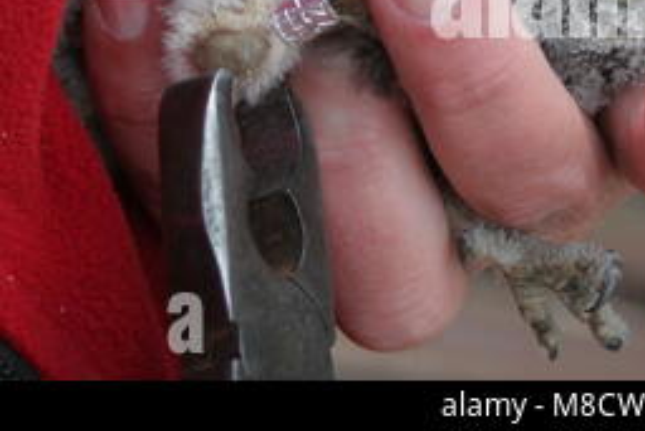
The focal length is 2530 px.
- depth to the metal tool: 14 inches
